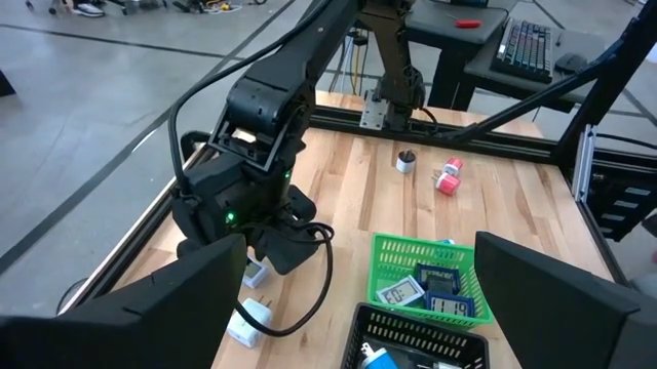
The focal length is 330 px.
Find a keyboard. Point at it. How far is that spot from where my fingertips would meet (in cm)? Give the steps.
Where the fingertips would meet: at (362, 245), depth: about 11.0 cm
Keyboard: at (524, 56), depth: about 89.1 cm
Forward = object depth - fingertip depth = 89.1 - 11.0 = 78.1 cm
Right of the fingertips: about 51.1 cm
Down from the fingertips: about -37.4 cm
Distance = sqrt(forward^2 + right^2 + down^2) = sqrt(78.1^2 + 51.1^2 + (-37.4)^2) = 100.5 cm
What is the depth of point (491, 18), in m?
0.993
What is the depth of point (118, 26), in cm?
340.8
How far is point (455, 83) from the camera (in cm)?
97.8
